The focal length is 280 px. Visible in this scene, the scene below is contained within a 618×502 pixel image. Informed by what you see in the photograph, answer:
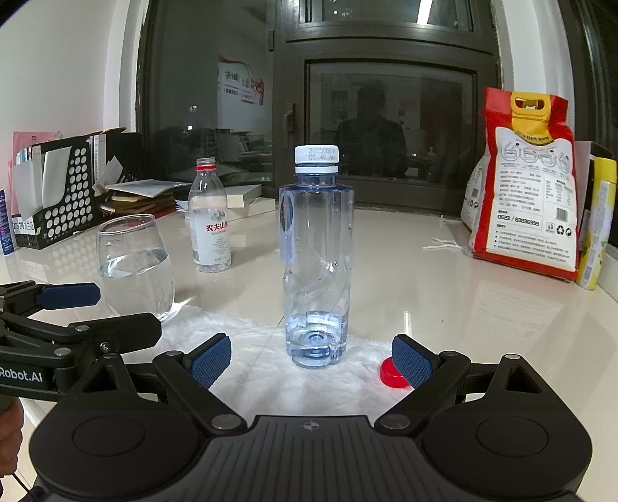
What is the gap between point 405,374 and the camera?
0.377 ft

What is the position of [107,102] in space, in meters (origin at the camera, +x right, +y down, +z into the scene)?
(-0.879, -0.719, 0.841)

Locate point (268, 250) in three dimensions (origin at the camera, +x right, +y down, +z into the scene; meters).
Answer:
(-0.081, -0.038, 0.532)

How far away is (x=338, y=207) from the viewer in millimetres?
199

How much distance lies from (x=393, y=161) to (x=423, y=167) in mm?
96

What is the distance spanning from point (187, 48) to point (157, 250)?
1074 millimetres

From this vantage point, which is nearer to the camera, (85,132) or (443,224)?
(443,224)

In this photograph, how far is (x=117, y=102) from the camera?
2.762ft

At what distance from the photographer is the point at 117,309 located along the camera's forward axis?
252mm

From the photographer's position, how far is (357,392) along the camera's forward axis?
0.709 feet

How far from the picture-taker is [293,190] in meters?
0.199

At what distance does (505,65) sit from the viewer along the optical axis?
542 millimetres

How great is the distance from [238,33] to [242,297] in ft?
3.220

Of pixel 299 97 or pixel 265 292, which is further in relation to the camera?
pixel 299 97

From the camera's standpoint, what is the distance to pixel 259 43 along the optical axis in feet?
2.467

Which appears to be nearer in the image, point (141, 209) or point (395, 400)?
point (395, 400)

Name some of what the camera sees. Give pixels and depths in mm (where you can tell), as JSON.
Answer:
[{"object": "table", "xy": [464, 294], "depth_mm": 368}, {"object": "loose red cap", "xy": [392, 373]}]

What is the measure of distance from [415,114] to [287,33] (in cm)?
49.5
